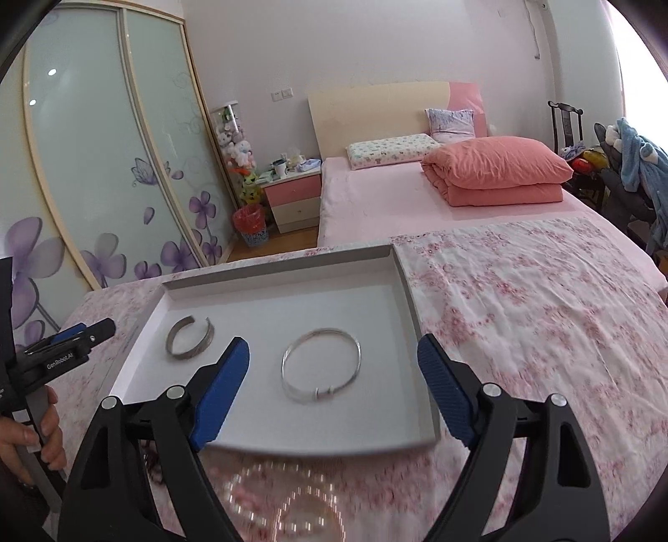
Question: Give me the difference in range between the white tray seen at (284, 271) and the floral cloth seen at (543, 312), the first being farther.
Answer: 10.9 cm

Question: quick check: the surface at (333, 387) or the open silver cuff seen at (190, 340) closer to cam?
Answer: The surface at (333, 387)

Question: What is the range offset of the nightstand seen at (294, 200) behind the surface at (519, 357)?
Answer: 175.1 cm

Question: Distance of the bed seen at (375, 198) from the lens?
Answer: 120.9 cm

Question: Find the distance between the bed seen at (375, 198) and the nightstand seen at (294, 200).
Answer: 88.7 cm

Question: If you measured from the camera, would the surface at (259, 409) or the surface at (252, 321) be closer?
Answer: The surface at (259, 409)

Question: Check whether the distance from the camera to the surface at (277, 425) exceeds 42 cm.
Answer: No

